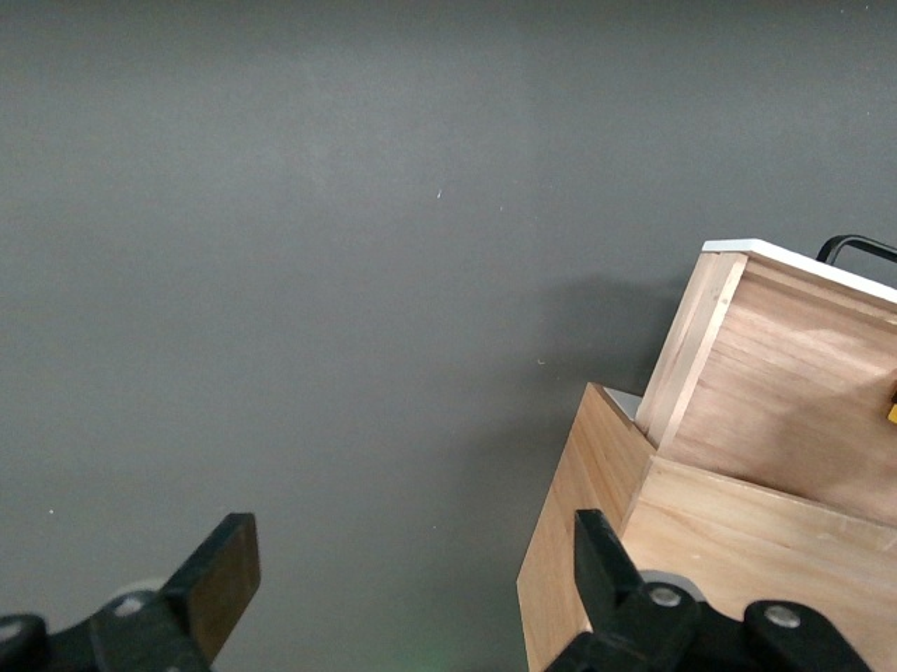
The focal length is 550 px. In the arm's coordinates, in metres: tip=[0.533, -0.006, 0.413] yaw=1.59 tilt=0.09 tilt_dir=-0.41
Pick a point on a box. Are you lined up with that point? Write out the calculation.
Box: pixel (799, 378)
Going straight down, the gripper lands at: (458, 332)
Error right in the picture: about 0.294 m
Error up in the picture: about -0.028 m
Picture right, in the arm's axes = (cos(yaw), sin(yaw)) = (cos(1.59), sin(1.59)) = (-0.019, 1.000)
Picture up, in the arm's axes = (-sin(yaw), cos(yaw)) = (-1.000, -0.019)
Move = error right * picture right + error up * picture up = 0.294 * (-0.019, 1.000) + (-0.028) * (-1.000, -0.019) = (0.022, 0.295) m
Target = tip + move = (0.533, -0.006) + (0.022, 0.295) = (0.555, 0.289) m
Length of the move = sqrt(0.022^2 + 0.295^2) = 0.296 m
Lined up (within 0.02 m)? 0.296 >= 0.02, so no
